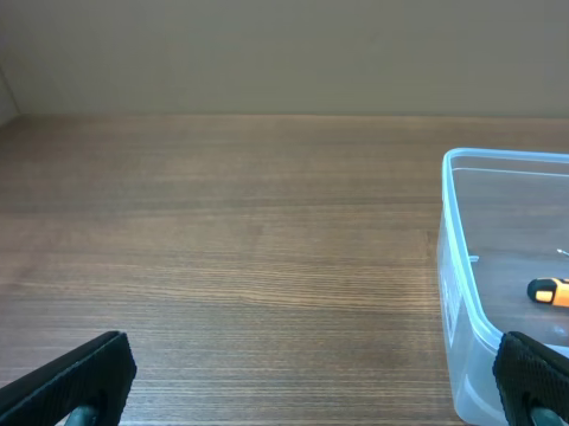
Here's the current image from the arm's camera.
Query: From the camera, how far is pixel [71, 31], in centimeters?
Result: 59.4
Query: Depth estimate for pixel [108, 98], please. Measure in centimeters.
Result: 65.2
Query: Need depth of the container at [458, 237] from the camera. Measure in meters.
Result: 0.214
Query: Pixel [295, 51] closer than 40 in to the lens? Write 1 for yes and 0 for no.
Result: 1
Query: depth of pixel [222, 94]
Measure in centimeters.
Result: 62.1
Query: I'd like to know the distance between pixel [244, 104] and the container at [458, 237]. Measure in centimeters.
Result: 48.2
